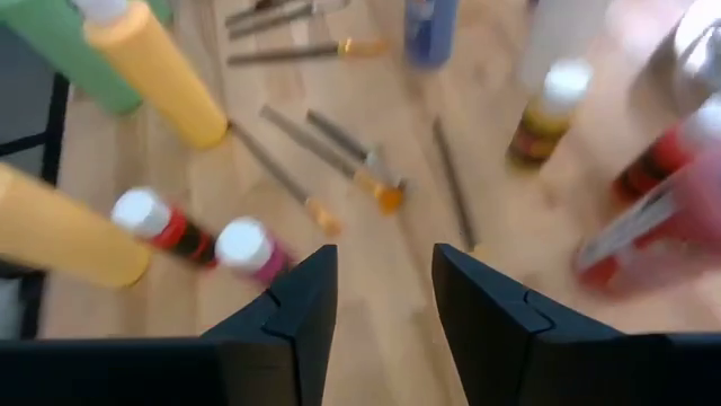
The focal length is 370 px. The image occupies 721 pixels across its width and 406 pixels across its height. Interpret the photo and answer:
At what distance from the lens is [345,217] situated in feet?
1.05

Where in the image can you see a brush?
(328, 159)

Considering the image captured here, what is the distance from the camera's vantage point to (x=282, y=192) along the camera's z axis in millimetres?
337

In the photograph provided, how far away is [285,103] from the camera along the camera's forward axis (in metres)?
0.38

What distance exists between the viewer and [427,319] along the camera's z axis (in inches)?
10.86

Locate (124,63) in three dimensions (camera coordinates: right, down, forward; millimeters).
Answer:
(-170, -99, 264)

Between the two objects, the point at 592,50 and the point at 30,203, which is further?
the point at 592,50

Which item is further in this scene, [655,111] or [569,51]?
[655,111]

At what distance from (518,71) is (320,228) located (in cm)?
23.9

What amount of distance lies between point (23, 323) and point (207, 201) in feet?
0.60

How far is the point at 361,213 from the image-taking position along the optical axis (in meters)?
0.32

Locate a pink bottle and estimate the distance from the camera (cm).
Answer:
(242, 248), 21.0 cm

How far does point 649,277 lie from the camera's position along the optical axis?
20.4 centimetres

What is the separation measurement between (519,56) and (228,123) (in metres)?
0.30

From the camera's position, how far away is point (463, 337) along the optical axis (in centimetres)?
8.4

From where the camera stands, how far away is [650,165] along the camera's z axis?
25.2 centimetres

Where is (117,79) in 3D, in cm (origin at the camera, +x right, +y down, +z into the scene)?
(-24.8, -12.4, 37.4)

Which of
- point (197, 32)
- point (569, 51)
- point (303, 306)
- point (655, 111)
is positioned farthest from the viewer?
point (197, 32)

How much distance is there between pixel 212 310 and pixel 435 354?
0.18 metres
